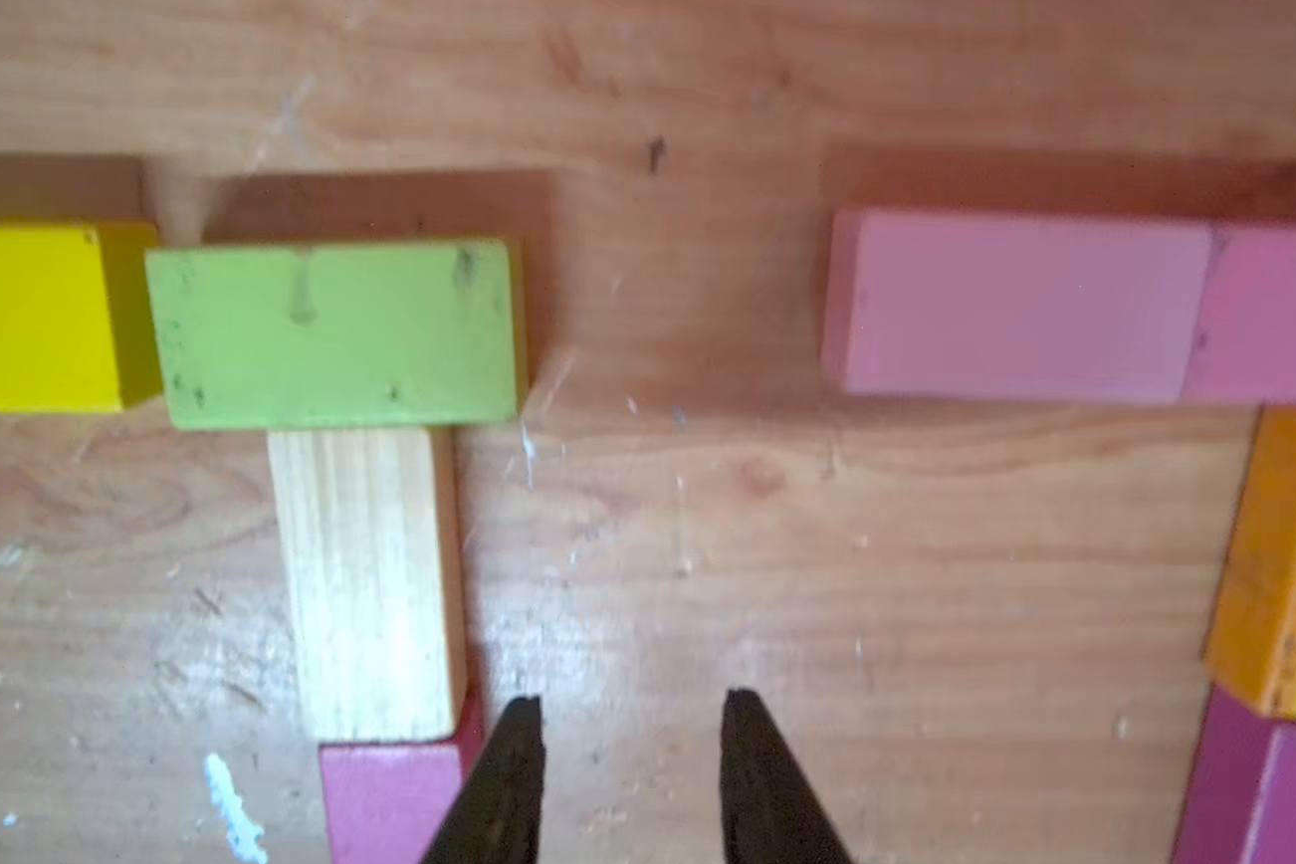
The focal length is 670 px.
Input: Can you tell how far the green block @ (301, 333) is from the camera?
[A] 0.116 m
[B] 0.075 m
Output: A
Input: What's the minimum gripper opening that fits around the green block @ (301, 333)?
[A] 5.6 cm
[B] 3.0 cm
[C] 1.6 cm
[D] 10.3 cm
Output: B
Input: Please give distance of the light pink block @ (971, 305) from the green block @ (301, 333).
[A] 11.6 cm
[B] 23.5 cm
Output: A
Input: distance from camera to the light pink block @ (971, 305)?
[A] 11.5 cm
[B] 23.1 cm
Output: A
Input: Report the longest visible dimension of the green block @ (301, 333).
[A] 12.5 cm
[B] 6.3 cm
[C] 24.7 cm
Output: B
